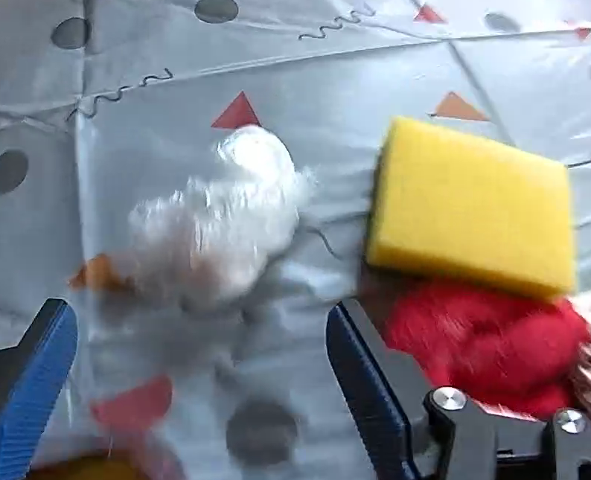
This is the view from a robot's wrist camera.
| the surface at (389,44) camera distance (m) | 0.273 |
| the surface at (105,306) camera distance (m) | 0.193 |
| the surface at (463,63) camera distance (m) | 0.269 |
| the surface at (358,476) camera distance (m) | 0.173 |
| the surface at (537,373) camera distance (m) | 0.172 |
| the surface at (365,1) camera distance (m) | 0.297 |
